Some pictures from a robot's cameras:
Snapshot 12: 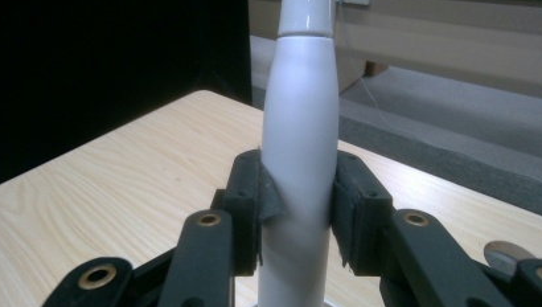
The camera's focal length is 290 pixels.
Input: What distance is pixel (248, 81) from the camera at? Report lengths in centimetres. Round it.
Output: Approximately 157 cm
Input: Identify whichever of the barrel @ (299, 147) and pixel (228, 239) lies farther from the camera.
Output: The barrel @ (299, 147)
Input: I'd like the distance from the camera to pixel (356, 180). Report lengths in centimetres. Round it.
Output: Approximately 8 cm
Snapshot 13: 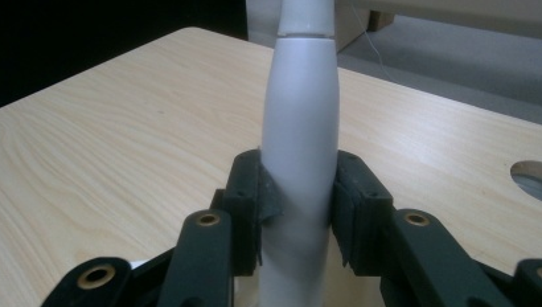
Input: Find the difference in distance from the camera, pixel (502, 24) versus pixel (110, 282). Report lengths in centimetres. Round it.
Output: Approximately 117 cm
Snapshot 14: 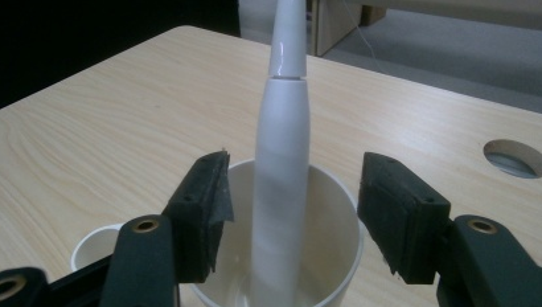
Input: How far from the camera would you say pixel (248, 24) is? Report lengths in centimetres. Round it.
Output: Approximately 222 cm
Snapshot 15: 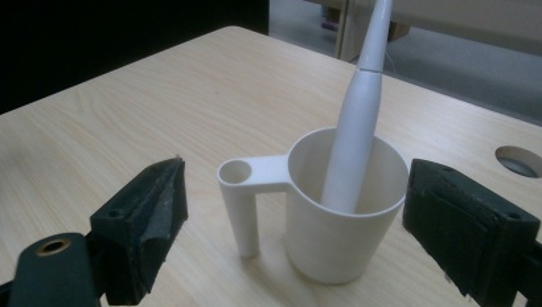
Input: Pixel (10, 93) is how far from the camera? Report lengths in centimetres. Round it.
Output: Approximately 74 cm
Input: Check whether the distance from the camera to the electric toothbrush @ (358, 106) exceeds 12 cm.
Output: Yes
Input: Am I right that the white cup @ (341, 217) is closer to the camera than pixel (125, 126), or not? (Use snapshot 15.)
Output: Yes
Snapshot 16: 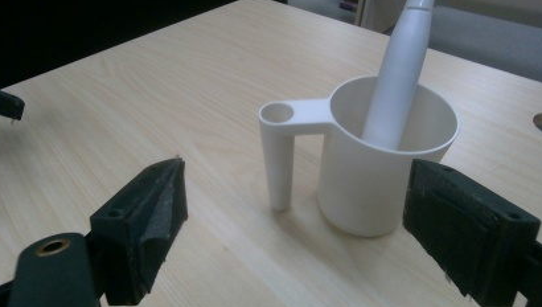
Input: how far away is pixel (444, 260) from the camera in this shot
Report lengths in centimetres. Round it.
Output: Approximately 8 cm
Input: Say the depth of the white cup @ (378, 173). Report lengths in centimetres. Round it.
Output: Approximately 16 cm
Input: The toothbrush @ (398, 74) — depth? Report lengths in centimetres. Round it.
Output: Approximately 17 cm
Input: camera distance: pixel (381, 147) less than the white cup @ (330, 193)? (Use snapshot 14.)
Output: No
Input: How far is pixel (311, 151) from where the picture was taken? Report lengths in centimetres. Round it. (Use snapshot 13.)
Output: Approximately 9 cm
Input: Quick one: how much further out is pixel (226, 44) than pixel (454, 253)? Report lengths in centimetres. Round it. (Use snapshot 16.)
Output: Approximately 37 cm
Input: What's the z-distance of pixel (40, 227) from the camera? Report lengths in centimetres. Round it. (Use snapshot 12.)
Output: Approximately 33 cm
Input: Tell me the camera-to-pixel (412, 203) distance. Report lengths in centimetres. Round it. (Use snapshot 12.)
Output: Approximately 34 cm
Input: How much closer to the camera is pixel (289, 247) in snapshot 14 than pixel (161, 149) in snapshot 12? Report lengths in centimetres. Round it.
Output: 30 cm
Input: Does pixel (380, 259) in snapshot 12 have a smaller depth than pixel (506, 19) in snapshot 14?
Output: Yes
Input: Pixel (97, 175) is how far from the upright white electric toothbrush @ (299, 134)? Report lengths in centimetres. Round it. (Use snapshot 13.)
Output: Approximately 26 cm
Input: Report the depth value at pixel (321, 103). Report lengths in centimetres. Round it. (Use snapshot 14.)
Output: Approximately 34 cm
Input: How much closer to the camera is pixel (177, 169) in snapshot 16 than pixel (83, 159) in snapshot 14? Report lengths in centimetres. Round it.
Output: 21 cm
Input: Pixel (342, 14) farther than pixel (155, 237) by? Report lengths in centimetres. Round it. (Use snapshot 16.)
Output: Approximately 212 cm
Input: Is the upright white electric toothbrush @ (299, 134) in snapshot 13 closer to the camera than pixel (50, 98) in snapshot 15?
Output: Yes
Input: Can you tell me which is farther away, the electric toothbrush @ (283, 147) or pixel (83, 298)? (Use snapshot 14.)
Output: The electric toothbrush @ (283, 147)
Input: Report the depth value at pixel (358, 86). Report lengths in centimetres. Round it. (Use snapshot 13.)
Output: Approximately 36 cm
